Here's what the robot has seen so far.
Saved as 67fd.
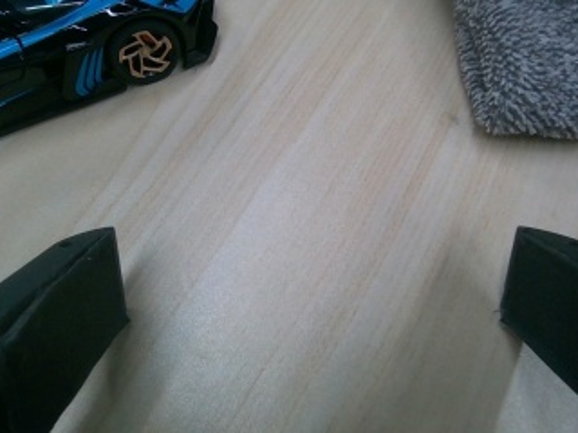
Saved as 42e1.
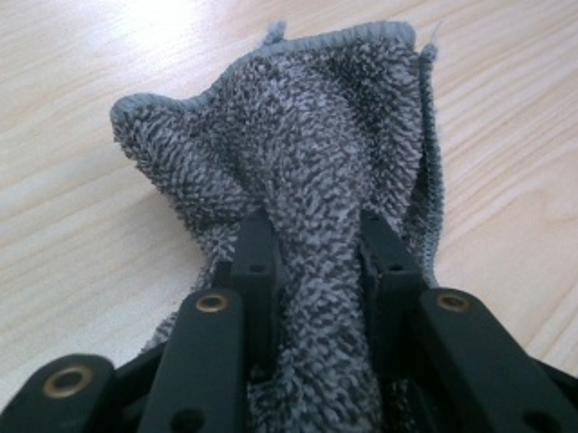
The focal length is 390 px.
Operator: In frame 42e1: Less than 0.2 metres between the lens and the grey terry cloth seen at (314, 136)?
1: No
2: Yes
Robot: 2
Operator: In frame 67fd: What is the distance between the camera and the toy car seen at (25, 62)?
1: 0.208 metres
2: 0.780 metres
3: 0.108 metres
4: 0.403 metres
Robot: 3
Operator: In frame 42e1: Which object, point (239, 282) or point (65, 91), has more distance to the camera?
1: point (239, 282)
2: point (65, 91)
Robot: 2
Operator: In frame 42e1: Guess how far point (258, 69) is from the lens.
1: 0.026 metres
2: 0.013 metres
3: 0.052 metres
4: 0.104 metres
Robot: 4
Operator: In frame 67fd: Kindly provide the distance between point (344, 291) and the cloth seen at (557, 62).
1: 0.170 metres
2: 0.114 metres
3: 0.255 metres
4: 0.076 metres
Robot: 2
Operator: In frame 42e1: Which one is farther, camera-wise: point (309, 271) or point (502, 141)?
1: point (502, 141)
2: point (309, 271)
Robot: 1
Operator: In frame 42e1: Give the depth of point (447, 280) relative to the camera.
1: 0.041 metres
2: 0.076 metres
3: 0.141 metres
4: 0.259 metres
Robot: 3
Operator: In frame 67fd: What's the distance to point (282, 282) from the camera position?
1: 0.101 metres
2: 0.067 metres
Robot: 1
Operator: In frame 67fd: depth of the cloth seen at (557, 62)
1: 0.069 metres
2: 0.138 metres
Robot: 2
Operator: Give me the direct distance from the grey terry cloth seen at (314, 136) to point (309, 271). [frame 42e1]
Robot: 0.033 metres
